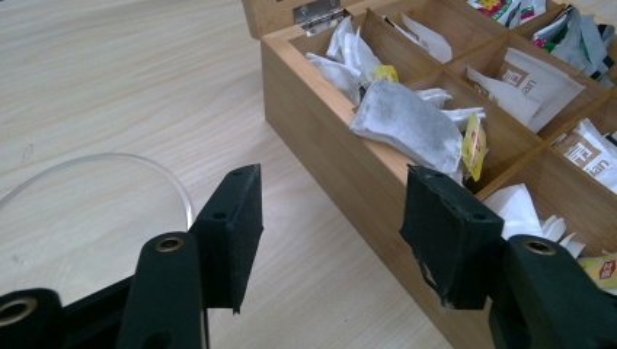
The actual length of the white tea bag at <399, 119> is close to 6 centimetres.
